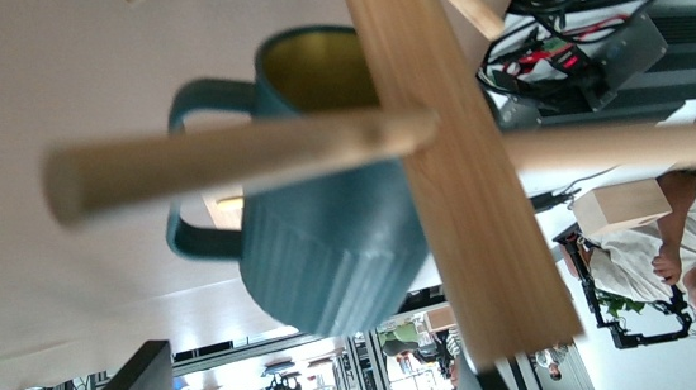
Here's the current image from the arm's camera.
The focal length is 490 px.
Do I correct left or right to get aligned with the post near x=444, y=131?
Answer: right
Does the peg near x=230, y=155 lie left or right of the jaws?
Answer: left
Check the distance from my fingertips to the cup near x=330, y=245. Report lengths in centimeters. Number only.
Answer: 4.4
